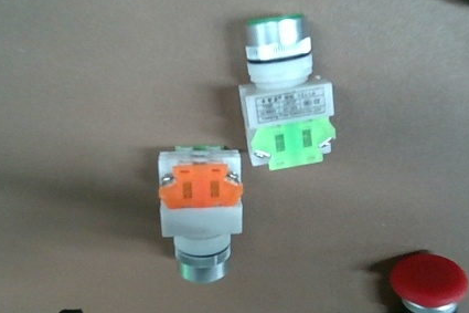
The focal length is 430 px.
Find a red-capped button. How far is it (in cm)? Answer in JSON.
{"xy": [428, 280], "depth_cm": 22.3}
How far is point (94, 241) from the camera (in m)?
0.22
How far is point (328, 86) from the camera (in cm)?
17.5
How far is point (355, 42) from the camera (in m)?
0.20
